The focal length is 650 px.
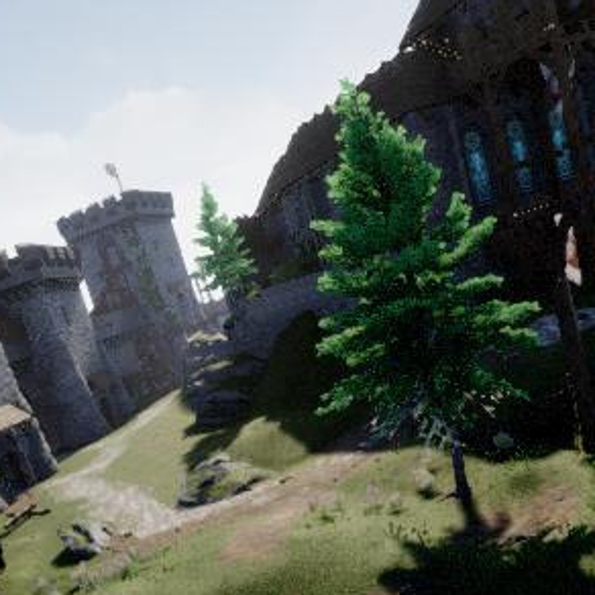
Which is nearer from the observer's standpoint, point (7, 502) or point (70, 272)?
point (7, 502)

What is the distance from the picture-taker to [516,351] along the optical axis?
2697 centimetres

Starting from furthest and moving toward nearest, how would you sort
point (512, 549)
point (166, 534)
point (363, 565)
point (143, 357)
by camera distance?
point (143, 357)
point (166, 534)
point (363, 565)
point (512, 549)

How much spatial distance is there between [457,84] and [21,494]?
34.6m

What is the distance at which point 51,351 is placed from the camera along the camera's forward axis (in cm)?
5491

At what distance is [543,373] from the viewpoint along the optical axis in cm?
2422

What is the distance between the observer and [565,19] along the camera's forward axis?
33.4 meters

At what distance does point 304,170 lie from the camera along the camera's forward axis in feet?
145

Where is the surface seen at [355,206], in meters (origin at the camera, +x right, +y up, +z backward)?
(1.29, 1.96, -16.50)

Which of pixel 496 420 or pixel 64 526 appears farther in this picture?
pixel 64 526

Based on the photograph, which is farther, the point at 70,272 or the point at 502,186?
the point at 70,272

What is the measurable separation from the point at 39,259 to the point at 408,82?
33.4 metres

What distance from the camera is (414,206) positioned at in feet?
55.6

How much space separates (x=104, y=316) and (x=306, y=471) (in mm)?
49395

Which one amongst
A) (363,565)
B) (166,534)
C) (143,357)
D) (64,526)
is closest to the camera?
(363,565)

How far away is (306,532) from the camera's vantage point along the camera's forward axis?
17.2m

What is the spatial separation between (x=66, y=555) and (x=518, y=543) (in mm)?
18396

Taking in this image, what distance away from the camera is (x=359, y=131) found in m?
17.2

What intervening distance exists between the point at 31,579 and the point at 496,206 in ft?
89.8

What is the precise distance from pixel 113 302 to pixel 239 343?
31814 mm

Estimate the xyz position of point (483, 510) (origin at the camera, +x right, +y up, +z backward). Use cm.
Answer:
(492, -571, -1702)

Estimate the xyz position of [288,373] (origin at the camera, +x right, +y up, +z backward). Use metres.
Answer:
(-0.64, -4.70, -38.42)

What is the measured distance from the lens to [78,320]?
6092 centimetres
